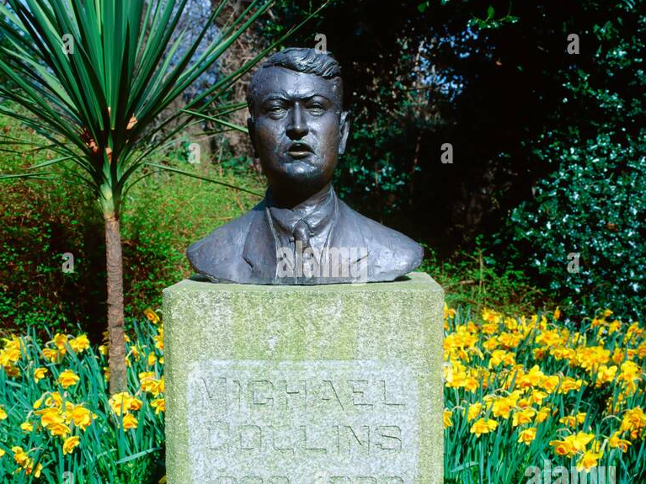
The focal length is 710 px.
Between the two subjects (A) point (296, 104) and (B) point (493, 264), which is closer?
(A) point (296, 104)

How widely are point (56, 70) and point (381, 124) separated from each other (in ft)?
14.9

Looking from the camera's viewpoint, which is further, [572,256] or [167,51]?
[572,256]

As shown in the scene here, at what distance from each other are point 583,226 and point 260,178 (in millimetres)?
3486

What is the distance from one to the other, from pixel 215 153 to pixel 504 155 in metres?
4.30

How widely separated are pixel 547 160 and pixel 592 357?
9.27ft

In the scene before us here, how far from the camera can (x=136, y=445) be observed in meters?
3.12

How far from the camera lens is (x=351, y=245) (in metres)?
2.55

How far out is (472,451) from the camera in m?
3.10

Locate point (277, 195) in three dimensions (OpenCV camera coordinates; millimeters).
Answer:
(-164, -164, 2592)

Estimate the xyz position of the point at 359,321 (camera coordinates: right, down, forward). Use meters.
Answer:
(0.12, 0.26, 2.30)

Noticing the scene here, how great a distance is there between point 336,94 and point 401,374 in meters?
0.99

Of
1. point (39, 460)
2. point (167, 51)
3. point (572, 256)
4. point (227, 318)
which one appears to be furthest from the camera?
point (572, 256)

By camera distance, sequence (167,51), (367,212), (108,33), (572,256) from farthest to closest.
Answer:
(367,212), (572,256), (167,51), (108,33)

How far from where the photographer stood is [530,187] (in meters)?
6.57

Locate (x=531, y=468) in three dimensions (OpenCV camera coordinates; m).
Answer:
(0.88, 0.95, 2.92)

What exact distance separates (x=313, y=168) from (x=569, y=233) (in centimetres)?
394

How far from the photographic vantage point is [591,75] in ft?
19.7

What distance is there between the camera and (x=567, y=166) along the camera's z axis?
5.91m

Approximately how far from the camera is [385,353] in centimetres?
232

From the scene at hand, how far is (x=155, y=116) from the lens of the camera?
3898 millimetres

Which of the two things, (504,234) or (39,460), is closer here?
(39,460)

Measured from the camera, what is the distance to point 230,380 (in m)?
2.33
